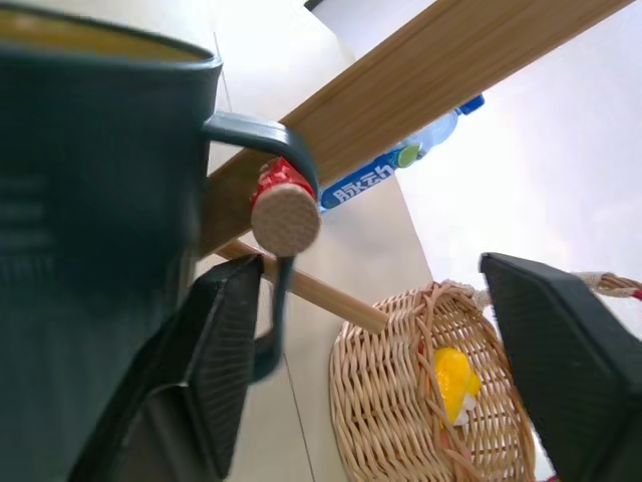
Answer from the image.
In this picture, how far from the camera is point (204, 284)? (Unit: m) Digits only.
0.079
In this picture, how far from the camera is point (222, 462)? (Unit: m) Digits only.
0.071
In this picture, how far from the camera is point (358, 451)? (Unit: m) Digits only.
0.268
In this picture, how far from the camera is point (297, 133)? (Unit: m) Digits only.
0.104
